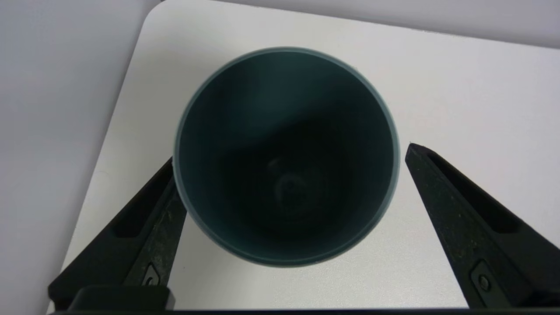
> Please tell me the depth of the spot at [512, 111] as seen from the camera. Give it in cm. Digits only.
20.0
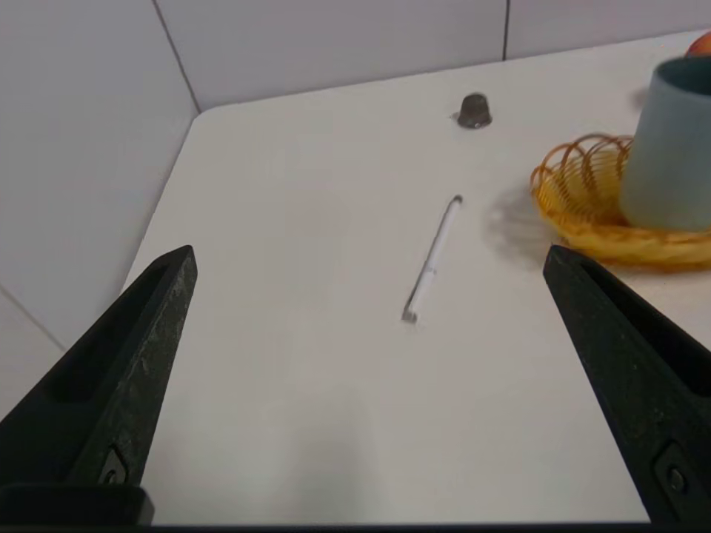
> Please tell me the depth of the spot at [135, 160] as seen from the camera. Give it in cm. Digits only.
47.0
